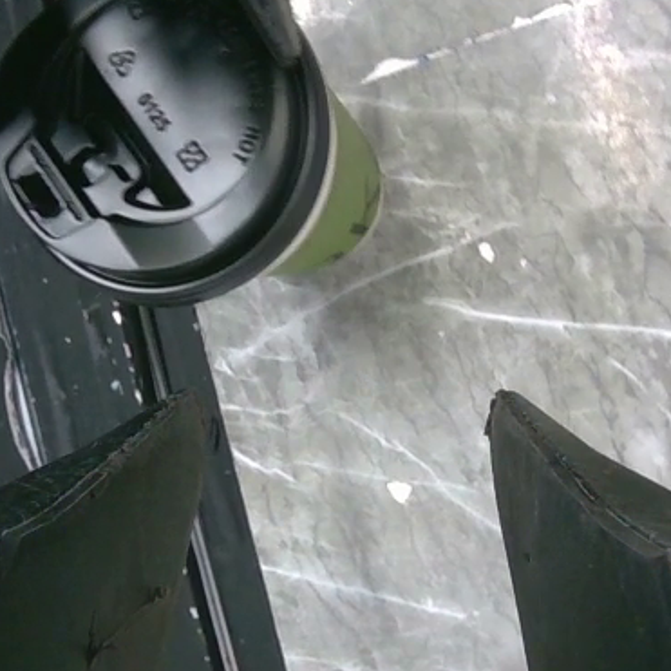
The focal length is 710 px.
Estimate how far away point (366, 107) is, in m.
0.302
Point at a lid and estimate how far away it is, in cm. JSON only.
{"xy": [158, 156], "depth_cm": 17.6}
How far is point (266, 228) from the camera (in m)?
0.178
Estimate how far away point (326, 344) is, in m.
0.309
